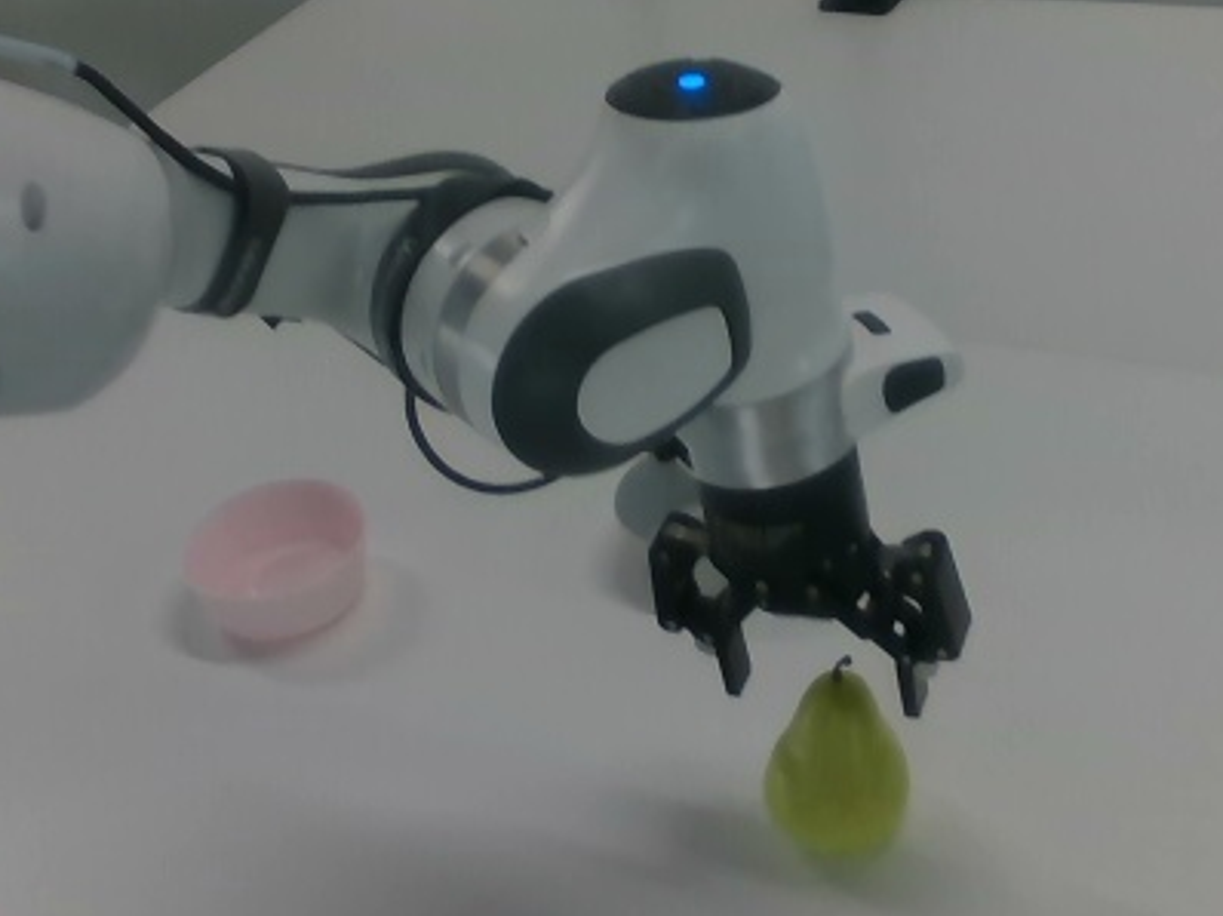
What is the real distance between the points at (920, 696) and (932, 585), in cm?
8.1
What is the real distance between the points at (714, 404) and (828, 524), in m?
0.09
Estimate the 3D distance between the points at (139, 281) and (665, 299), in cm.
20.4
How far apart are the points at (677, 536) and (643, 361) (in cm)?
20.8
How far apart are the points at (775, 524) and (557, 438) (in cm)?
15.1
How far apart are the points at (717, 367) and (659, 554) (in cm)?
18.8
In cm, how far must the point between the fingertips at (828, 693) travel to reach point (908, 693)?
5.1
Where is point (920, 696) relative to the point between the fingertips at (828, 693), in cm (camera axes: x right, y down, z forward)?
4.0, -0.4, -3.4
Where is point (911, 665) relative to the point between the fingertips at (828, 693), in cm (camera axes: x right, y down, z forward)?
3.2, -2.2, -5.3
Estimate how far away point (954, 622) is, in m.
0.87
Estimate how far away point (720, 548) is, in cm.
84.6
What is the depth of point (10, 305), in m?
0.55
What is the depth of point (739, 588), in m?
0.88
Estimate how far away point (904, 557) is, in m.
0.84
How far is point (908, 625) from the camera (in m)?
0.89
